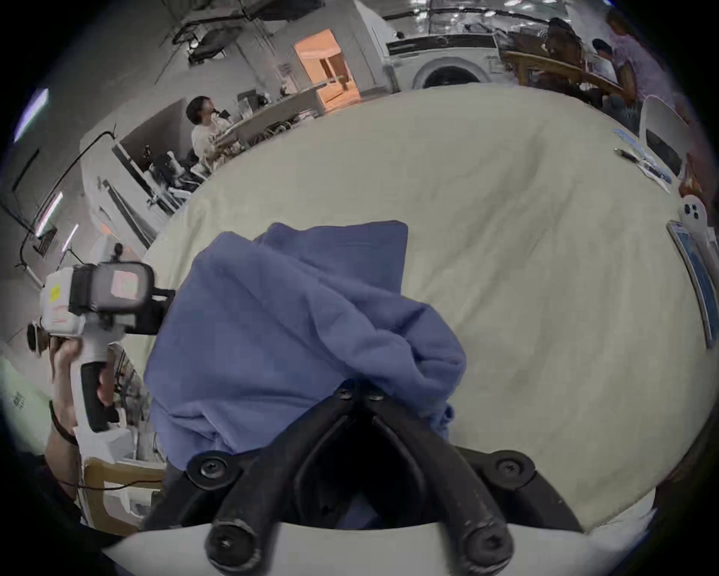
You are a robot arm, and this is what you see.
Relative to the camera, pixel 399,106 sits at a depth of 0.429 m.
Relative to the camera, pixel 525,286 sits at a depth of 0.100 m.
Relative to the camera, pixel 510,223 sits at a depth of 0.124 m.
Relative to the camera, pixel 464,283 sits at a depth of 0.116 m.
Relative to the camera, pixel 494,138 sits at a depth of 0.195 m.
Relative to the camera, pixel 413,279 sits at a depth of 0.130 m.
